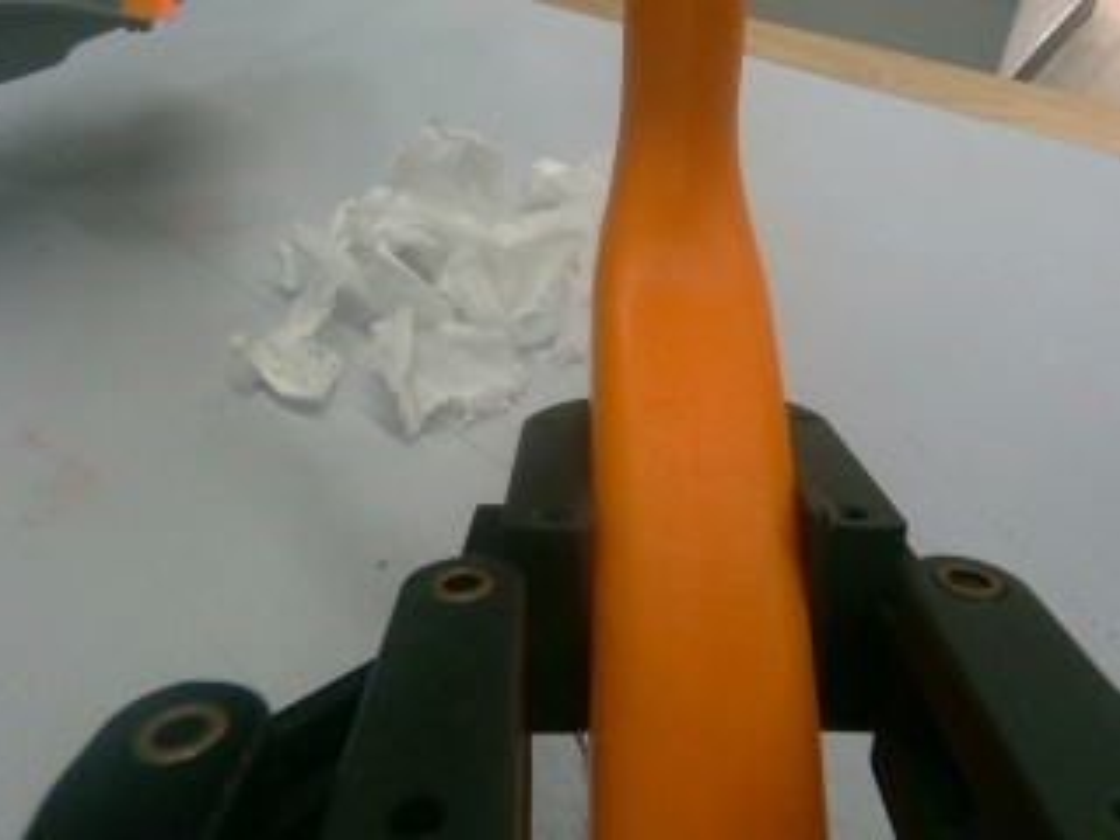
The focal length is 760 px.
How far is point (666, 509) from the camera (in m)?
0.082
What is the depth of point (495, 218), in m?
0.283
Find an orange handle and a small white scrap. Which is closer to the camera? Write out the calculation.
Orange handle: pixel (708, 771), depth ≈ 6.9 cm
Small white scrap: pixel (446, 267), depth ≈ 27.3 cm
Depths: 6.9 < 27.3
Answer: orange handle
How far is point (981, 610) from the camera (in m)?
0.066
